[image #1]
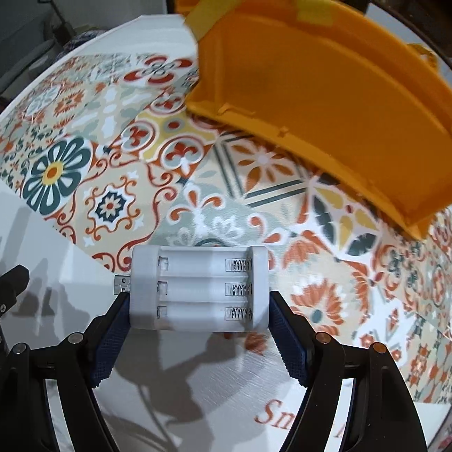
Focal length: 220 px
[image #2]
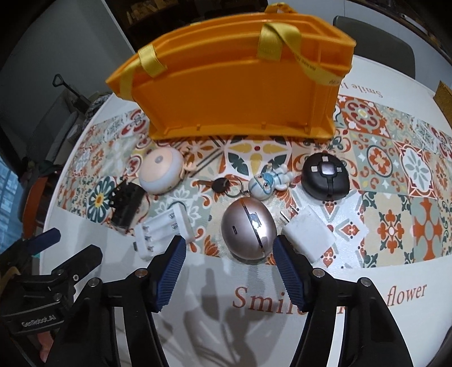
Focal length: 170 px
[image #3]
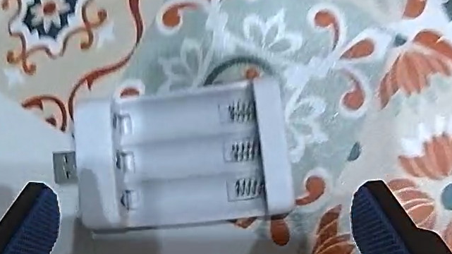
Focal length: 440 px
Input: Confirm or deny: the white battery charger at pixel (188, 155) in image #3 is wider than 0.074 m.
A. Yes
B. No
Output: B. No
